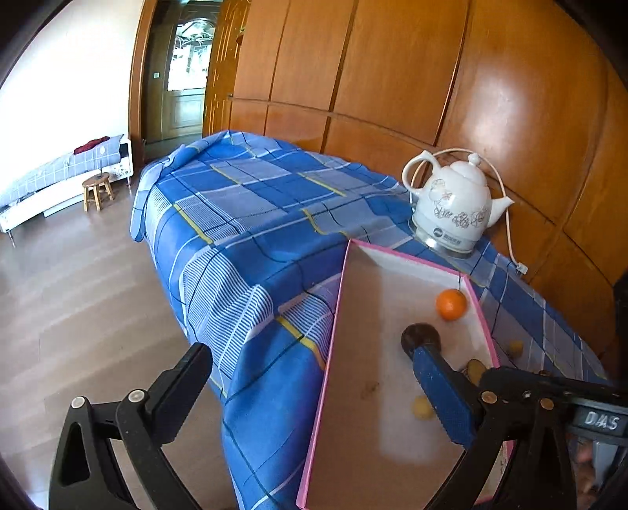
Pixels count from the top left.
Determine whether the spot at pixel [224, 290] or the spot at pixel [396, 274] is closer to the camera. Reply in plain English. The spot at pixel [224, 290], it seems.
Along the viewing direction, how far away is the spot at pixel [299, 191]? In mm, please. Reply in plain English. I'd estimate 490 millimeters.
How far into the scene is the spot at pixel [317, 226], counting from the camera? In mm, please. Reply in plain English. Roughly 372 millimeters from the viewpoint.
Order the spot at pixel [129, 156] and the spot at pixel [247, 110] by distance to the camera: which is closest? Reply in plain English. The closer one is the spot at pixel [247, 110].
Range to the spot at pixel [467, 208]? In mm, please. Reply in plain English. Maybe 347 millimeters.
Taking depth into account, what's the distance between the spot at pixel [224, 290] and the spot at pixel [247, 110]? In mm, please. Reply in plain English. 1139 millimeters or so.
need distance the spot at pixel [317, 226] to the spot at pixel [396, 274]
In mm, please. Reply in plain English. Best guess: 141 millimeters.
